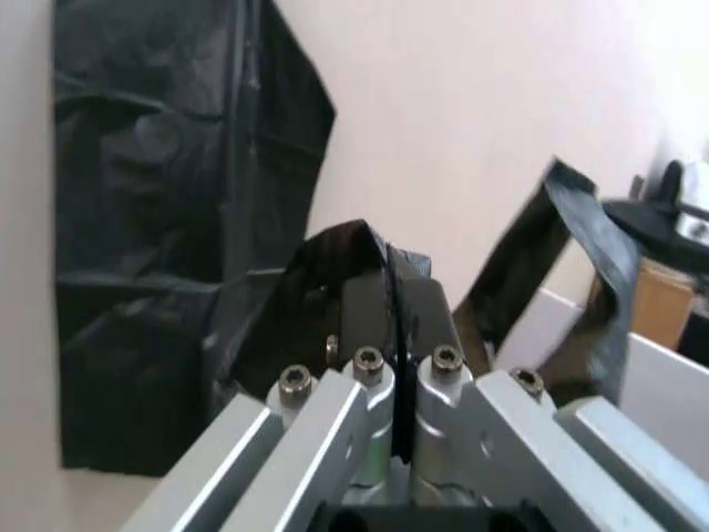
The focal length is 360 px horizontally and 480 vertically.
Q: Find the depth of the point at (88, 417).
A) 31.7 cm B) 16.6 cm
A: A)
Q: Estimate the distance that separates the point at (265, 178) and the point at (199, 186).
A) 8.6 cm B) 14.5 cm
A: A)
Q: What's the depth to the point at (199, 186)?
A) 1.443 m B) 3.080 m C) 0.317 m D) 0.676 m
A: C)
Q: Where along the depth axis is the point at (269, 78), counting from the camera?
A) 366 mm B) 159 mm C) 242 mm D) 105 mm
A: A)
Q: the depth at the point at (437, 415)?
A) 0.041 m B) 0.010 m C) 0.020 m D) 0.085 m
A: D)
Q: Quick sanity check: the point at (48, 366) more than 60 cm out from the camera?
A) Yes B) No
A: B)
